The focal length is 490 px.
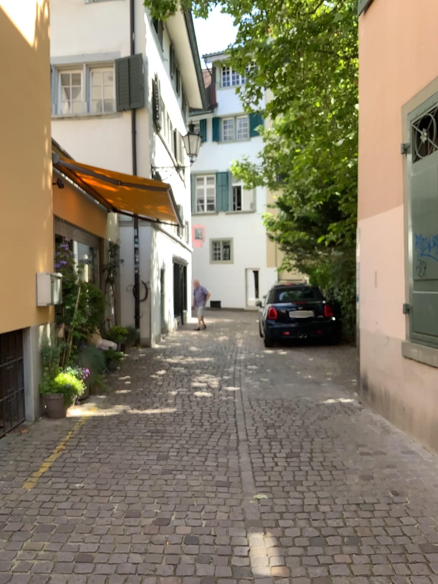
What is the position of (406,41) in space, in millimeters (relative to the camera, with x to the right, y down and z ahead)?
(1704, -2281, 4492)

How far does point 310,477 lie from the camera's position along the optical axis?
12.0 feet

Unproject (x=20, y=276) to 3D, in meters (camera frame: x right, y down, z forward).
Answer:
(-1.94, -0.14, 4.77)

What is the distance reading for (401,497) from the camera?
3.26 meters

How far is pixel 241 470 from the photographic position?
12.5 ft

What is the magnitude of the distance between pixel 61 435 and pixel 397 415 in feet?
10.5

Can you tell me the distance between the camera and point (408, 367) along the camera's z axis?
462 centimetres

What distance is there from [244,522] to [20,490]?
5.18ft

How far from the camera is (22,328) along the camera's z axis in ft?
16.0

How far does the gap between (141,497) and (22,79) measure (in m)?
4.04

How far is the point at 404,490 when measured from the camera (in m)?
3.36

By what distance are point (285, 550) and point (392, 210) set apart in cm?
337

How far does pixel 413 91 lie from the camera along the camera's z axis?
14.0 ft

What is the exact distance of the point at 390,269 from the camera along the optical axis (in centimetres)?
486

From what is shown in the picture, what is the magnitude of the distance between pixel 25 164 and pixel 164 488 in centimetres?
340

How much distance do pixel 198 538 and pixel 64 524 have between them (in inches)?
32.2

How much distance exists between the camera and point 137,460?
4.00 m

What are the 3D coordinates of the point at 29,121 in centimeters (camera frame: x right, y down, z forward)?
(-194, -172, 500)
